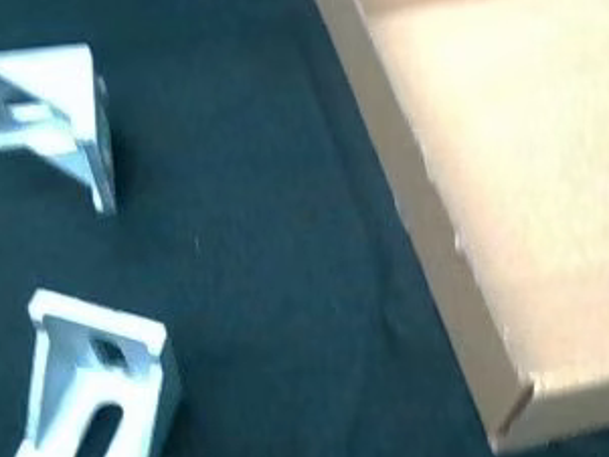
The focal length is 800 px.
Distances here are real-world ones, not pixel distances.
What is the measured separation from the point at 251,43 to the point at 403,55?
57 millimetres

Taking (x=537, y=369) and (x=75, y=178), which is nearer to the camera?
(x=537, y=369)

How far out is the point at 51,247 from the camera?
0.834 feet

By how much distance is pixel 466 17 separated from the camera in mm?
315

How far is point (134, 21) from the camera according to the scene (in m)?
0.313

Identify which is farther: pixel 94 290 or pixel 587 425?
pixel 94 290

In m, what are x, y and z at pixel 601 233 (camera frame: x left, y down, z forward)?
(-0.095, 0.002, 0.260)

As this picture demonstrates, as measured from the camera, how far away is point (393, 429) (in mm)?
222

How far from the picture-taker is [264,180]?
0.270m

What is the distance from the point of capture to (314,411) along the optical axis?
225 mm

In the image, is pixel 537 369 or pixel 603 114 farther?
pixel 603 114

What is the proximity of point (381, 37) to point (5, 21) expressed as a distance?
0.475 feet

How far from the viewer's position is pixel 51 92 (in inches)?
9.56

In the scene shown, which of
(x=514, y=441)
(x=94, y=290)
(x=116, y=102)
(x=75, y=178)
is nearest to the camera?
(x=514, y=441)

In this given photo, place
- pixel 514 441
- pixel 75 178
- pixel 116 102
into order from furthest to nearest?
pixel 116 102 → pixel 75 178 → pixel 514 441

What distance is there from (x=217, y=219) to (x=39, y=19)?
11.9cm

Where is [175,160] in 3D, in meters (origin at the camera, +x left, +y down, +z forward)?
(0.044, -0.023, 0.275)

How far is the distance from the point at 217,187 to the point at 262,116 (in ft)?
0.113

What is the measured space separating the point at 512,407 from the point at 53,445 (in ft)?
0.398

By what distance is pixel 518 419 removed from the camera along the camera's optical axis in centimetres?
19.9

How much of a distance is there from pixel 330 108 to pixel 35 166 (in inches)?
4.12

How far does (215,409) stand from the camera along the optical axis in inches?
8.83

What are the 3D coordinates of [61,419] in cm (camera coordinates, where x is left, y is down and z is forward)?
(6.7, 5.2, 21.2)
